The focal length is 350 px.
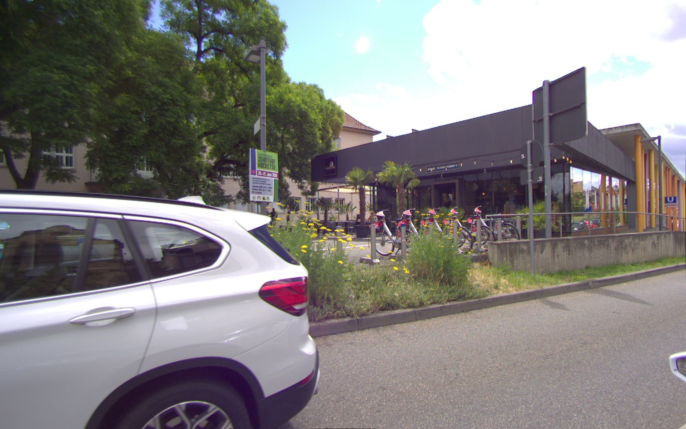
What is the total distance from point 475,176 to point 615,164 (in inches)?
323

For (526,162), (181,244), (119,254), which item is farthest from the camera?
(526,162)

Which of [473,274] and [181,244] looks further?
[473,274]

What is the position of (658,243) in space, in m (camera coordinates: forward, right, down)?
(12.62, 11.23, 0.92)

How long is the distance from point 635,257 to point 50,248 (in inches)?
590

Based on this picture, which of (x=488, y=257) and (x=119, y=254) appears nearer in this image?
(x=119, y=254)

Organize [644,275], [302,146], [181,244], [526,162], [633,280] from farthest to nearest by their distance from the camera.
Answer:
[302,146], [644,275], [633,280], [526,162], [181,244]

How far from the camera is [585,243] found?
10315 mm

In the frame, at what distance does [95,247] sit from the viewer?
195cm

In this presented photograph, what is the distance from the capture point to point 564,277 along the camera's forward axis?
27.2ft

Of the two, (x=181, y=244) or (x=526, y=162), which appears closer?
(x=181, y=244)

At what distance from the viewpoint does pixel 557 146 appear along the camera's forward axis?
12331mm

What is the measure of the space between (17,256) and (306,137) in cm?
1395

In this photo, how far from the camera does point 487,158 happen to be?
16.4m

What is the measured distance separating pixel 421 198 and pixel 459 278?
20.2m

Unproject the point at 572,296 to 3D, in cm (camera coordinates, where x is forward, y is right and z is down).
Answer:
(674, 435, 145)

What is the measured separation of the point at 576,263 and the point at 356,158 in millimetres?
10616

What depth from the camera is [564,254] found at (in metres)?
9.77

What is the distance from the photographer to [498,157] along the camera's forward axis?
1595cm

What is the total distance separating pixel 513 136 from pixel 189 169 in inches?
562

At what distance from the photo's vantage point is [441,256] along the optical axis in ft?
20.4

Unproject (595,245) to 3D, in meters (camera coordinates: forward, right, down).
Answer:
(10.54, 7.48, 0.80)

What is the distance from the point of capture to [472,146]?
43.5ft
